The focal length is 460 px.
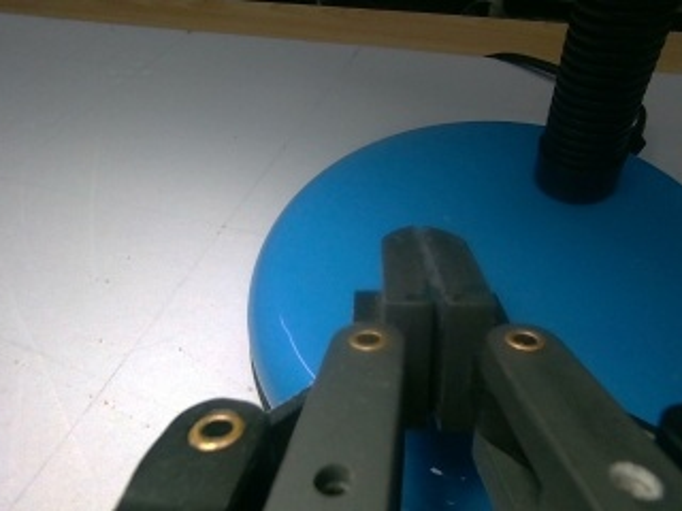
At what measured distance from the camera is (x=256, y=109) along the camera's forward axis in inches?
9.22

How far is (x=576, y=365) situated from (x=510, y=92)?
188mm

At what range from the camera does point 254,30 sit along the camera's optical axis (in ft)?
1.087

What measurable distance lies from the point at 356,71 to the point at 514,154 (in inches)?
5.07

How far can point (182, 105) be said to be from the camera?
24.6 cm

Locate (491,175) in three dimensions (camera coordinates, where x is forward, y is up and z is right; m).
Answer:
(0.143, 0.025, 0.048)

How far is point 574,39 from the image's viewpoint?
0.107m

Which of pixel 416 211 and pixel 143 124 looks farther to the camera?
pixel 143 124

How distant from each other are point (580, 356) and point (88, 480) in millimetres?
126

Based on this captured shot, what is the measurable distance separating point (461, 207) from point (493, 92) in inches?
4.45

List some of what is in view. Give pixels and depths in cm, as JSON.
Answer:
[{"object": "desk lamp", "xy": [512, 288], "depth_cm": 11.5}]

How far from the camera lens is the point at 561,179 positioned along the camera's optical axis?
0.129 meters

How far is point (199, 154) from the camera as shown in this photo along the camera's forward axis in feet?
0.706

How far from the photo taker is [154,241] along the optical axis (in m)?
0.181

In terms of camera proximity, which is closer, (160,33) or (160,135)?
(160,135)

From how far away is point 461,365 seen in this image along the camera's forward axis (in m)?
0.077

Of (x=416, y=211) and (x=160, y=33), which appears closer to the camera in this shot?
(x=416, y=211)

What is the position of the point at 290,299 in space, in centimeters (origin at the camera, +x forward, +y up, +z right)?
(12.3, -1.1, -1.3)
